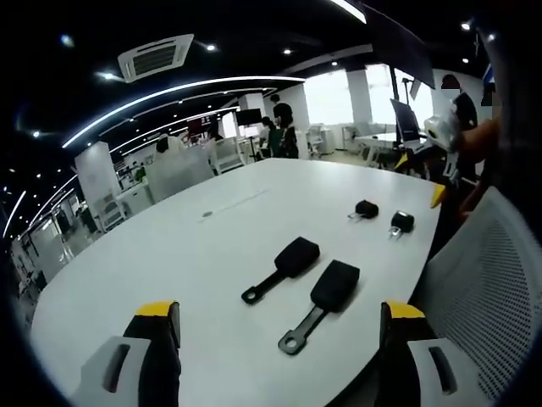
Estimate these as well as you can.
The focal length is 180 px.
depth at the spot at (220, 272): 330 mm
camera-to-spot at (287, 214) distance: 487 mm
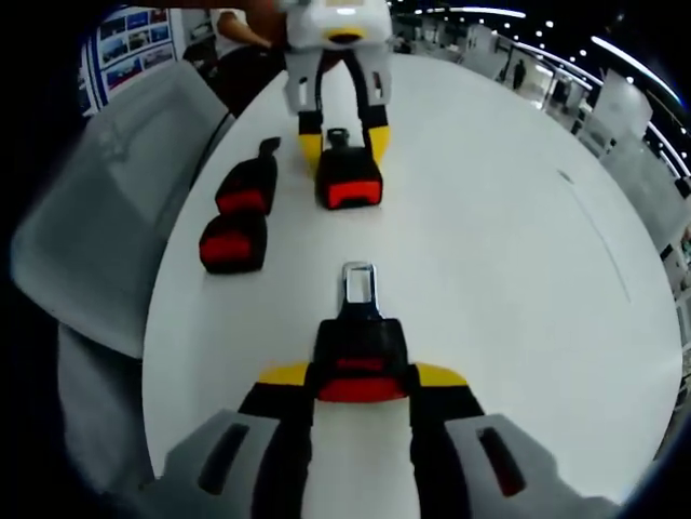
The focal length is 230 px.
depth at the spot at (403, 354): 113 mm
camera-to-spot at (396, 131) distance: 279 mm
